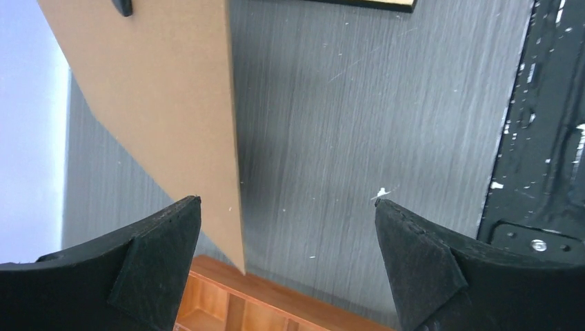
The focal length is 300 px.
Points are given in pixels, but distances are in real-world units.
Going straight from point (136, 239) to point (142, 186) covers 45.1 cm.
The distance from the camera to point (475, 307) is 6.8 cm.
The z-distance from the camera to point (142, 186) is 49.3 cm.
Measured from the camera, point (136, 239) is 8.9 cm away.
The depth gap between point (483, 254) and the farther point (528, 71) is 19.7 cm.
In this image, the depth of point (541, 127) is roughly 27.3 cm.
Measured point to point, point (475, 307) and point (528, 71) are 29.7 cm apart.
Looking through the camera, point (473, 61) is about 29.1 cm away.
